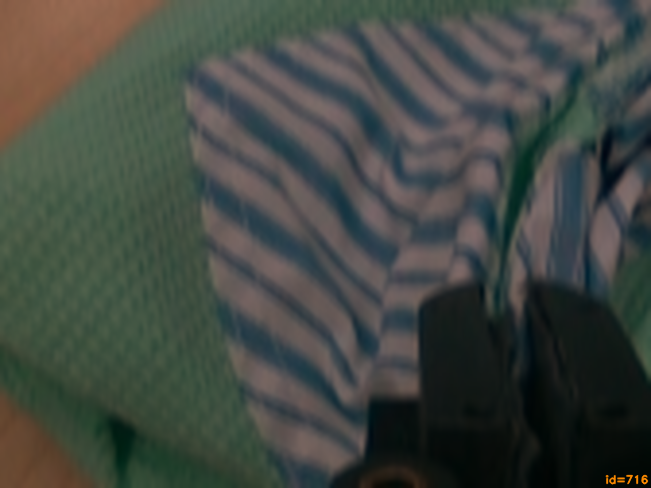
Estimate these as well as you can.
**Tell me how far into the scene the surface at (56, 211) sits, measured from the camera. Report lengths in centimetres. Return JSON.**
{"result_cm": 13.7}

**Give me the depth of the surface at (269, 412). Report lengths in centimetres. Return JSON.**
{"result_cm": 12.0}

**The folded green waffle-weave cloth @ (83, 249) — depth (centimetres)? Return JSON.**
{"result_cm": 13.6}

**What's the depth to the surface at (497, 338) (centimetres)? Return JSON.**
{"result_cm": 9.3}

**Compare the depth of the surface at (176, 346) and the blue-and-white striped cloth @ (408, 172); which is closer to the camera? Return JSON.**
{"result": "surface at (176, 346)"}

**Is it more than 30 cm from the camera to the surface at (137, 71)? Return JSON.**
{"result": false}

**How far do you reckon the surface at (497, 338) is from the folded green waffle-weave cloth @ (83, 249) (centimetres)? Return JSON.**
{"result_cm": 7.2}

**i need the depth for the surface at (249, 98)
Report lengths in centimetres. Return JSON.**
{"result_cm": 14.2}

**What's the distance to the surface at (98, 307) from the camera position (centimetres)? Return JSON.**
{"result_cm": 13.4}

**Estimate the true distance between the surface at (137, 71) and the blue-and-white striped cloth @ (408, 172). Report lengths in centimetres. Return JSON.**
{"result_cm": 4.9}

